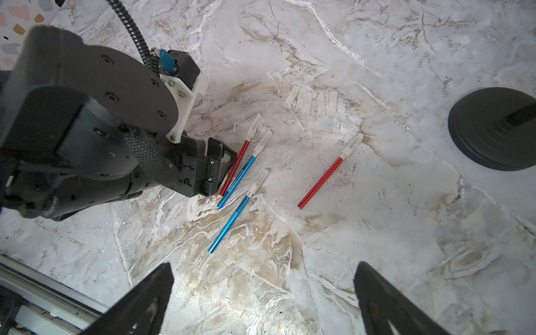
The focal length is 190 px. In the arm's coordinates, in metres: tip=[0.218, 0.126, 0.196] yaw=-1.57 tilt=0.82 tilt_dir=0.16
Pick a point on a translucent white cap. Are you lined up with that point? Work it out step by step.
Translucent white cap: pixel (259, 148)
Going straight down, the gripper lands at: (287, 251)
Gap right in the picture ≈ -0.040 m
Gap up in the picture ≈ 0.145 m
Picture right, in the arm's axes = (cos(yaw), sin(yaw)) = (cos(-1.57), sin(-1.57)) = (0.001, -1.000)
Picture up, in the arm's axes = (-sin(yaw), cos(yaw)) = (1.000, 0.001)
Move = gap right · picture right + gap up · picture up = -0.040 · (0.001, -1.000) + 0.145 · (1.000, 0.001) = (0.145, 0.040) m
Goal = tip + move = (0.218, 0.126) + (0.145, 0.040) = (0.363, 0.166) m
Length of the move = √(0.145² + 0.040²) = 0.150 m
Lined up (within 0.02 m)? 0.150 ≥ 0.02, so no
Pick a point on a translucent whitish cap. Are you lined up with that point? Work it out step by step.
Translucent whitish cap: pixel (252, 131)
Going straight down, the gripper lands at: (287, 251)
Gap right in the picture ≈ -0.054 m
Gap up in the picture ≈ 0.177 m
Picture right, in the arm's axes = (cos(yaw), sin(yaw)) = (cos(-1.57), sin(-1.57)) = (0.001, -1.000)
Picture up, in the arm's axes = (-sin(yaw), cos(yaw)) = (1.000, 0.001)
Move = gap right · picture right + gap up · picture up = -0.054 · (0.001, -1.000) + 0.177 · (1.000, 0.001) = (0.177, 0.054) m
Goal = tip + move = (0.218, 0.126) + (0.177, 0.054) = (0.395, 0.180) m
Length of the move = √(0.177² + 0.054²) = 0.185 m
Lined up (within 0.02 m)? 0.185 ≥ 0.02, so no
